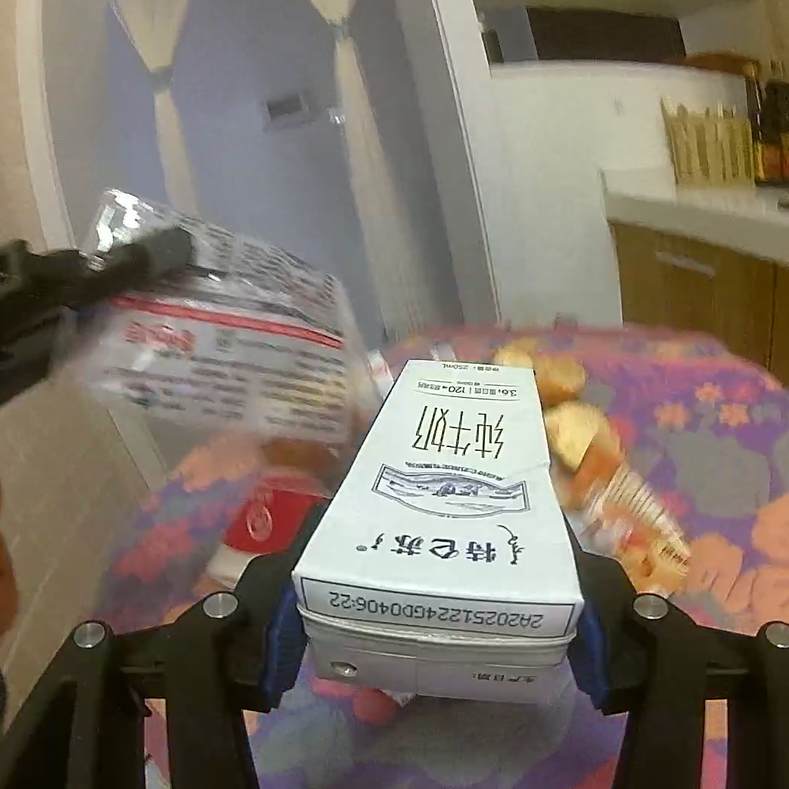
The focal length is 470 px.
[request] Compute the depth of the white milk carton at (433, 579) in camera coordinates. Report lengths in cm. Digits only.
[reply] 7.9
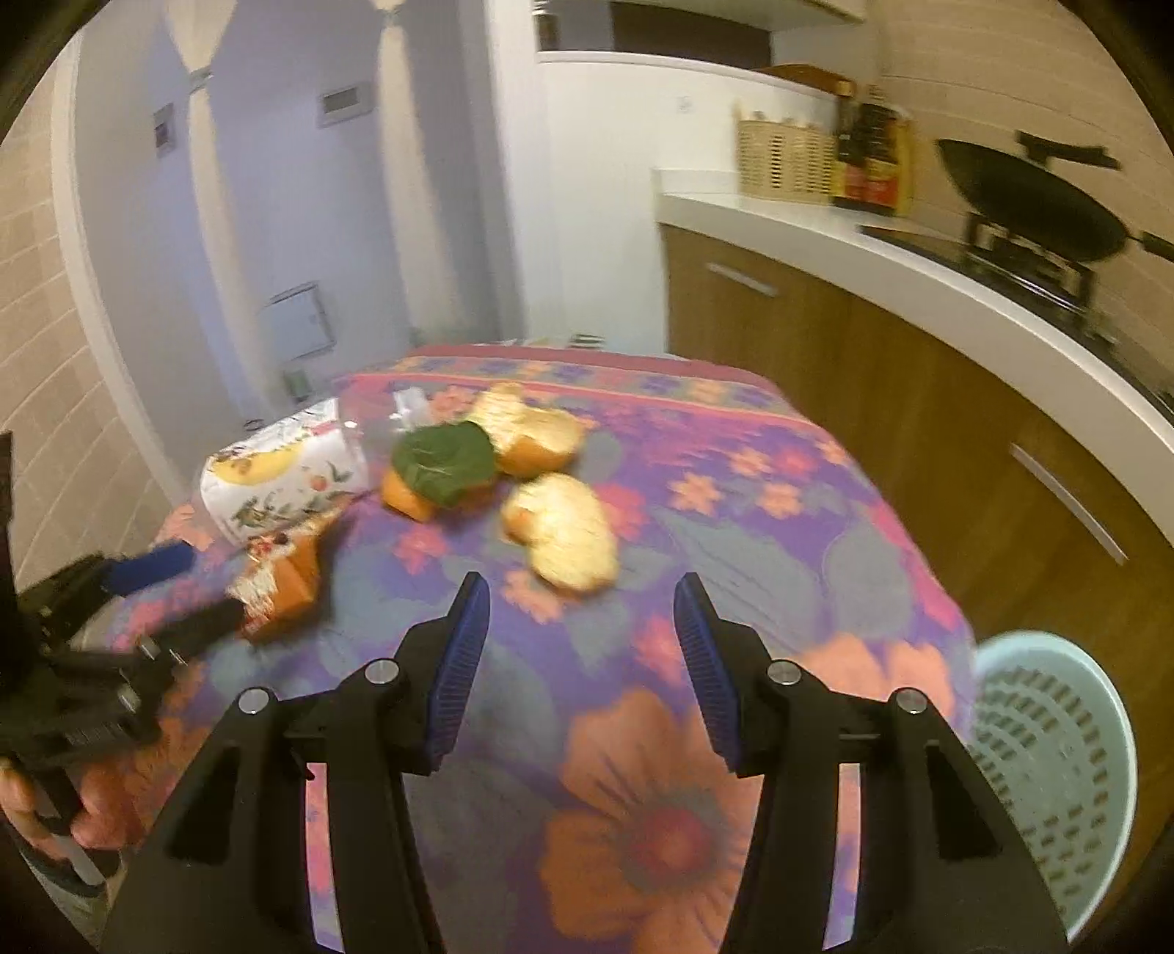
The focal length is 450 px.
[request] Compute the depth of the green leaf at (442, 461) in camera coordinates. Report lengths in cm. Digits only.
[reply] 23.5
